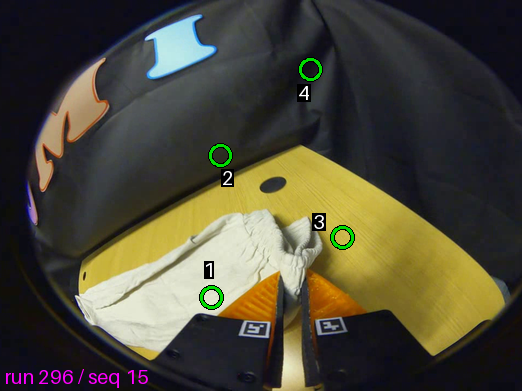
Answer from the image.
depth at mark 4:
35 centimeters
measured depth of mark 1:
15 centimeters
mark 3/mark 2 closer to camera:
mark 3
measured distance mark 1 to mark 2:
34 centimeters
